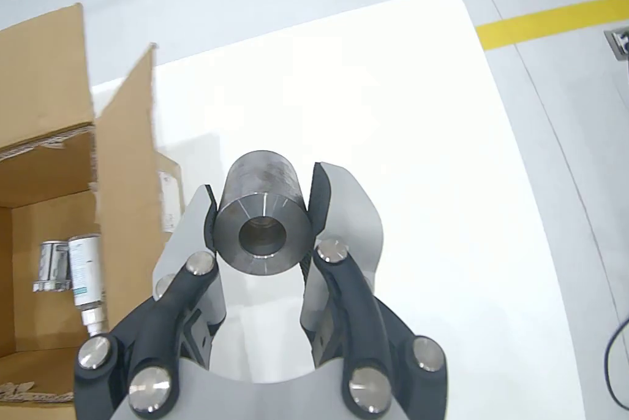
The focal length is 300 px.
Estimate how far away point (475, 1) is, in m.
1.034
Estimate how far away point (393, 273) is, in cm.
34.3
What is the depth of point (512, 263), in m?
0.322
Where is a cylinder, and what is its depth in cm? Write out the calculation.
Pixel: (262, 231)
Opposite edges: (214, 226), (303, 201)
Size in pixels = √((303 − 214)² + (226 − 201)²) = 92 px
Real size ≈ 3.4 cm
Distance from the camera = focal length × real size / size in pixels = 300 × 3.4 / 92 = 11.1 cm
